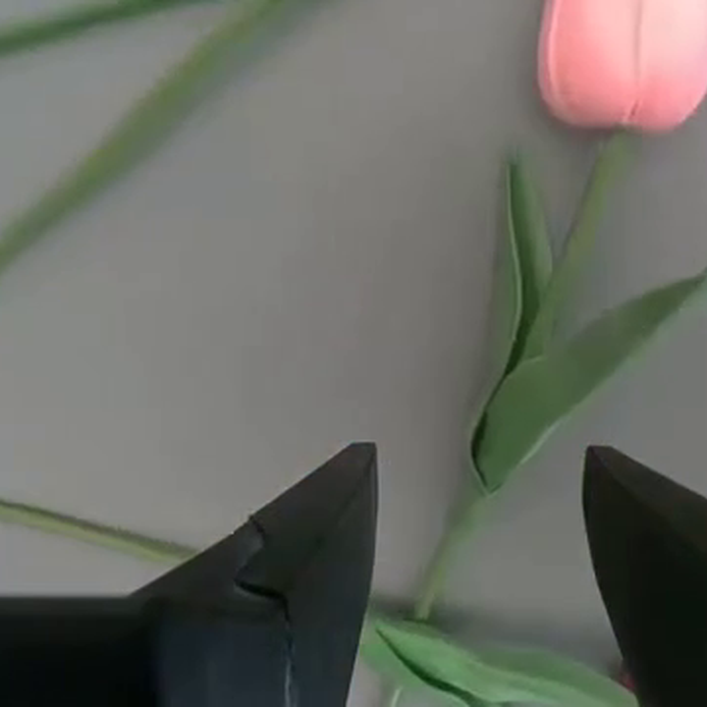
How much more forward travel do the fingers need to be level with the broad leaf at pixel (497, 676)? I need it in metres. 0.051
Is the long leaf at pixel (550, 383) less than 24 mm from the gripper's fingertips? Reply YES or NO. NO
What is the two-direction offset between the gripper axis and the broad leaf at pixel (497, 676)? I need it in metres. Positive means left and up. (-0.012, -0.104)
